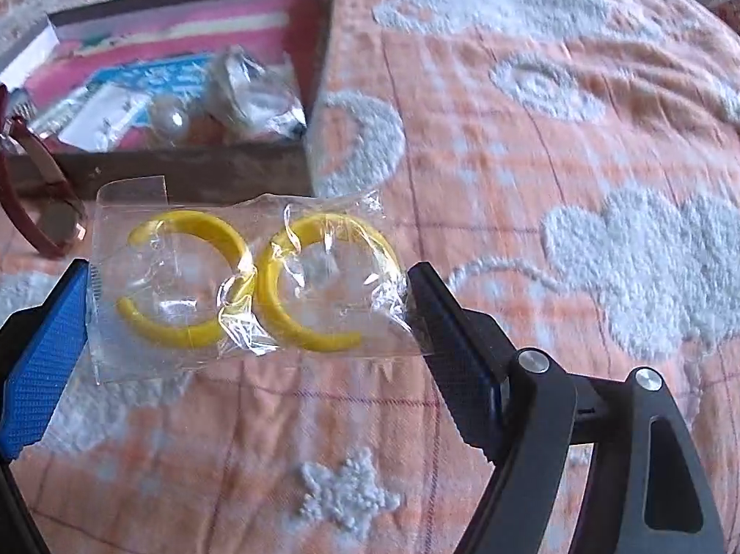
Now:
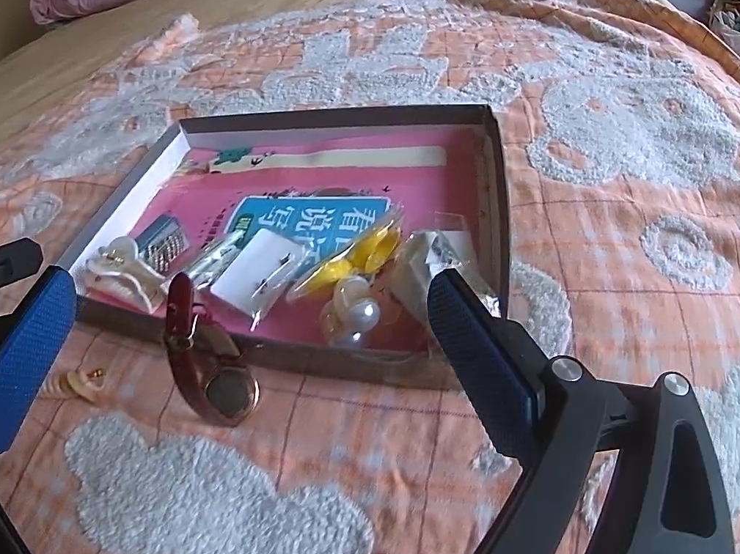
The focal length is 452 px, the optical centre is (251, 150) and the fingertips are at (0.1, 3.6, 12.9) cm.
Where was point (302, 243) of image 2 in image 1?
[141, 92]
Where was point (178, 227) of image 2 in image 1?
[32, 93]
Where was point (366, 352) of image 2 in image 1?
[175, 152]
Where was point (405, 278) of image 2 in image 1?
[215, 95]
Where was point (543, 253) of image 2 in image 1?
[377, 84]
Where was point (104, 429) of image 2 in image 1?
out of view
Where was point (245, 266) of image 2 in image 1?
[89, 115]
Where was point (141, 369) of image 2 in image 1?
out of view
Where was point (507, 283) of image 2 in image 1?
[329, 103]
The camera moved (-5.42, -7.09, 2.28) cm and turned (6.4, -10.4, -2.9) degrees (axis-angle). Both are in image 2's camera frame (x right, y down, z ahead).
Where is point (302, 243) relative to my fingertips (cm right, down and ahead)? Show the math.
Match in image 1: (141, 92)
Lens distortion: small
With the camera's turn undone = (141, 92) rotated by (-6.4, 10.4, 2.9) degrees = (227, 141)
Shift in y = 141 − 243 = -102 px
Pixels from centre = 141 − 150 = -9 px
Depth = (focal length × move down − pixels from centre × move ahead) / shift = (452 × (-7.09) − (-9) × 2.28) / (-102) = (-3204.68 − (-20.52)) / (-102) = -3184.16 / (-102) = 31.2 cm
Right of the camera ≈ 3.6 cm
Down from the camera ≈ 6.6 cm
Offset = (right, down, depth) − fingertips = (3.6, 6.6, 31.2) − (0.1, 3.6, 12.9) = (3.5, 3.0, 18.3) cm
Between the fingers? no
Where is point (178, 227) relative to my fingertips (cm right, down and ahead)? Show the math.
Match in image 1: (32, 93)
Lens distortion: too large to triangulate
Estimated depth ≈ 33.2 cm
Right of the camera = (x − centre x) × depth / focal length = (178 − 251) × 33.2 / 452 = -5.4 cm
Down from the camera = (y − centre y) × depth / focal length = (227 − 150) × 33.2 / 452 = 5.7 cm
Offset = (right, down, depth) − fingertips = (-5.4, 5.7, 33.2) − (0.1, 3.6, 12.9) = (-5.5, 2.1, 20.3) cm
Between the fingers? no
